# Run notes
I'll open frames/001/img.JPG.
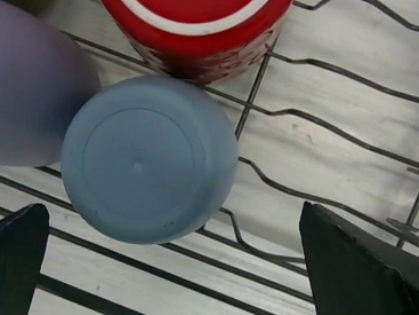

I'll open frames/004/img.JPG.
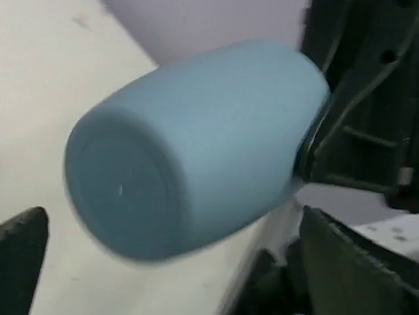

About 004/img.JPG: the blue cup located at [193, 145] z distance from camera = 12.9 cm
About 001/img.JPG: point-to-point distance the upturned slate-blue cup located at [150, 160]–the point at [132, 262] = 14.0 cm
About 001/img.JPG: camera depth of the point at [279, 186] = 27.4 cm
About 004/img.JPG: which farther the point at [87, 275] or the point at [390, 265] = the point at [87, 275]
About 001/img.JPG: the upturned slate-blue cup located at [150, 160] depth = 15.6 cm
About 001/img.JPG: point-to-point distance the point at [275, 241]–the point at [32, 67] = 17.4 cm
